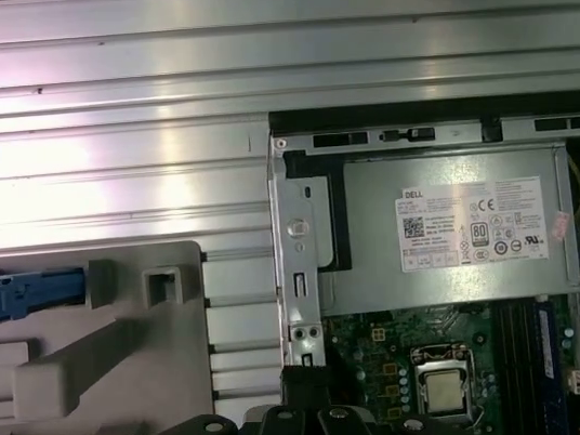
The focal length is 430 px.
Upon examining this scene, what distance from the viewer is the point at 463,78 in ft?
1.27

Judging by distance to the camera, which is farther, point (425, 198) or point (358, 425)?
point (425, 198)

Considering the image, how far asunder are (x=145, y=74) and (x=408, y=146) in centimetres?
26.3

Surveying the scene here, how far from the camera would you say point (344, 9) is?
1.265 feet

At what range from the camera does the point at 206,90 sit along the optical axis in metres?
0.38

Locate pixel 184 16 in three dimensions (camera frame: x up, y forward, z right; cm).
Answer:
(17.9, 37.9, -9.4)

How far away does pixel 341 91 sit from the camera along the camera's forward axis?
15.03 inches

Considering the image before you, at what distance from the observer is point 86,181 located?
367mm

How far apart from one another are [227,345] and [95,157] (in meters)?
0.20

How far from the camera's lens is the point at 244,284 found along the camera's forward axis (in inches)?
14.52

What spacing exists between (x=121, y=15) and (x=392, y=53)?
244 millimetres

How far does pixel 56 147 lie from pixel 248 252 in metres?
0.19

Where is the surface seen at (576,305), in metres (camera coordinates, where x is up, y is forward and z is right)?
(-0.077, 0.376, 0.250)

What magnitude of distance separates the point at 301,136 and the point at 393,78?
0.21 meters

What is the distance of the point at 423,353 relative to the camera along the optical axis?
35.8 cm

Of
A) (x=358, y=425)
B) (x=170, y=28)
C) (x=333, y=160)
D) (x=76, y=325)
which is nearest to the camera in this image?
(x=358, y=425)

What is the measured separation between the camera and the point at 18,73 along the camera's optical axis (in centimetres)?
37.0

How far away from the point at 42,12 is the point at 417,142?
35.6cm

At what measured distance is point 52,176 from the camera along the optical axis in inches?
14.42

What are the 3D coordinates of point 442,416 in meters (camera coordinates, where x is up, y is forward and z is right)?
(-0.164, 0.354, 0.126)

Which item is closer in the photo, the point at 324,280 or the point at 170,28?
the point at 324,280

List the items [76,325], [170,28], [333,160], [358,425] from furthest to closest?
[170,28], [76,325], [333,160], [358,425]

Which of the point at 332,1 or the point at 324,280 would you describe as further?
the point at 332,1
